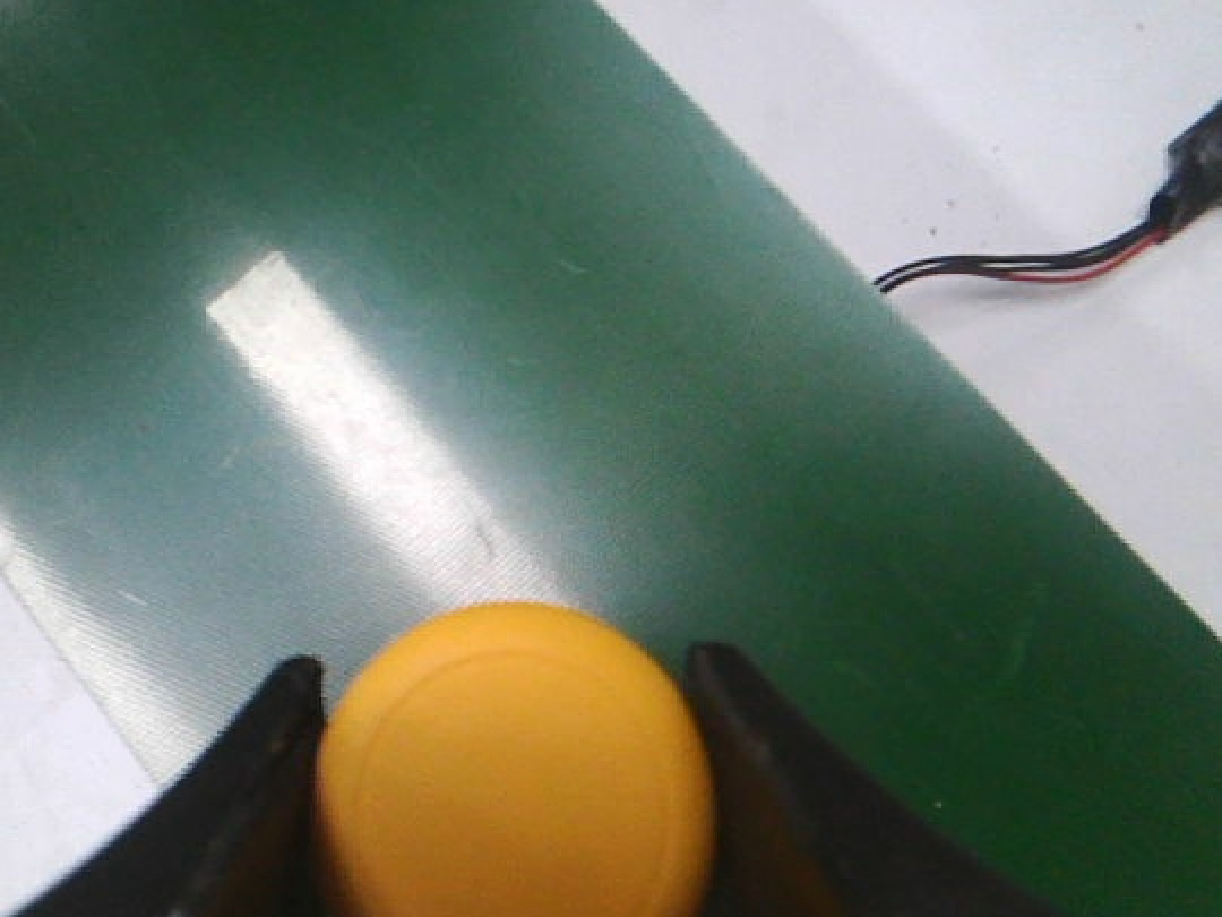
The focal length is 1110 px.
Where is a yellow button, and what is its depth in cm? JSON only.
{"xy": [514, 807], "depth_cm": 9.9}
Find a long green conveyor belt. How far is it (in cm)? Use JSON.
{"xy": [308, 293], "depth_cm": 20.1}
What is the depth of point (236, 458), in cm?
19.5
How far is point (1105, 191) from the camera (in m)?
0.272
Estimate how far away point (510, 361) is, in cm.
19.7
